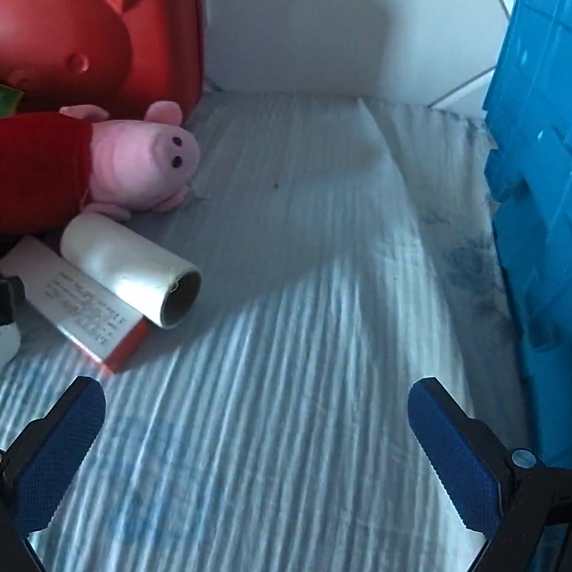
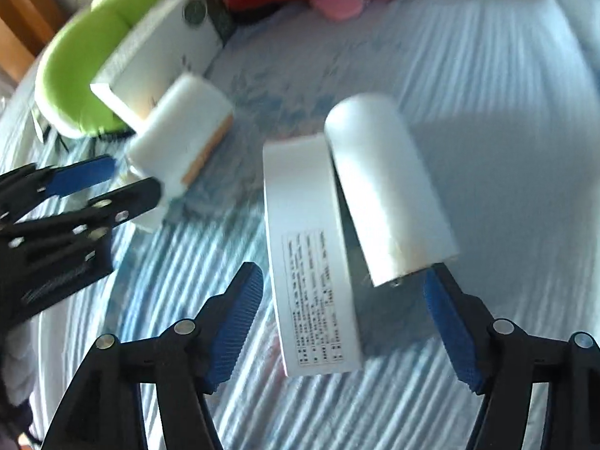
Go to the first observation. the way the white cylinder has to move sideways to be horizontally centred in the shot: right.
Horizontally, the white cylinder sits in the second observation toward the right.
